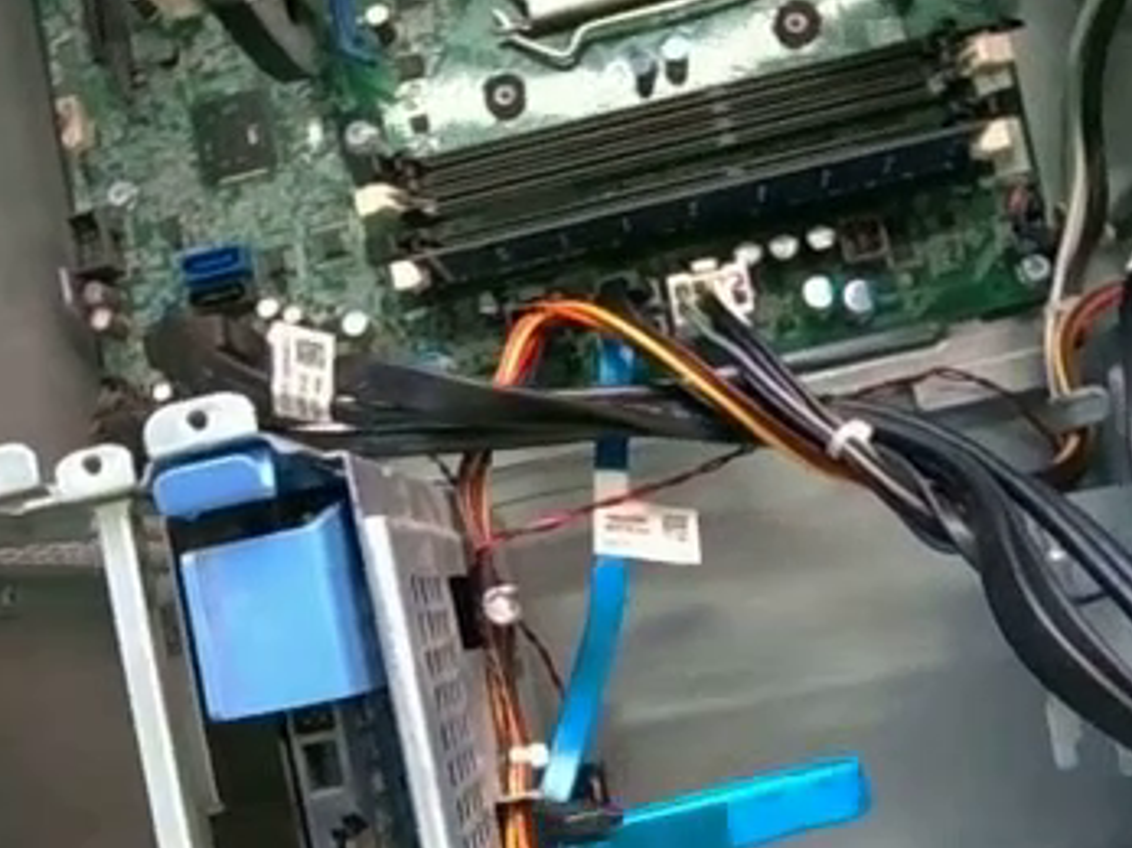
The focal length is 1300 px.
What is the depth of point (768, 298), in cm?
32.0
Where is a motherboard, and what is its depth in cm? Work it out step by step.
Position in the image: (419, 60)
Edges: (54, 90), (1009, 45)
Size in the image = √((1009 − 54)² + (90 − 45)²) = 956 px
Physical size ≈ 24.2 cm
Depth = focal length × physical size / size in the image = 1300 × 24.2 / 956 = 32.9 cm
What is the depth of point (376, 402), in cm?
26.5
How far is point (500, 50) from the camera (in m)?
0.329
